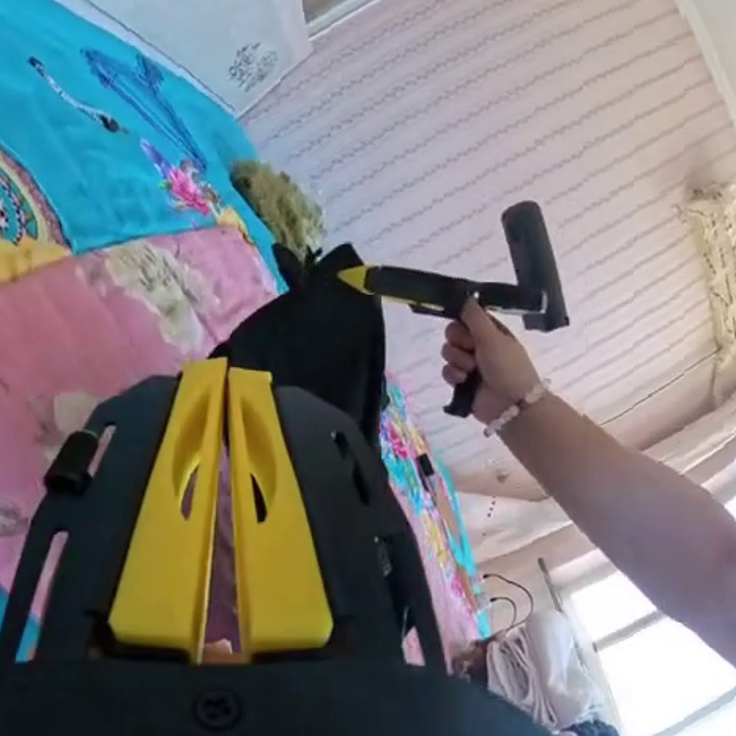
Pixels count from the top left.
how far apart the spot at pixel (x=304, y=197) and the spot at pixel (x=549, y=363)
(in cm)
About 163.7 centimeters apart.

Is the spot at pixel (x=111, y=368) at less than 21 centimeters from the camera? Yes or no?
no

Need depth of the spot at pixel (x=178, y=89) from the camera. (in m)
The spot at pixel (x=178, y=89) sits about 1.063 meters away.

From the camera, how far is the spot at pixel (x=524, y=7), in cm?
That's 175.3 centimeters.

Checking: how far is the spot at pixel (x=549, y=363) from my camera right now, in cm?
It's 243.6 centimeters away.

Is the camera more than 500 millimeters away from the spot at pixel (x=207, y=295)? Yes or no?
yes

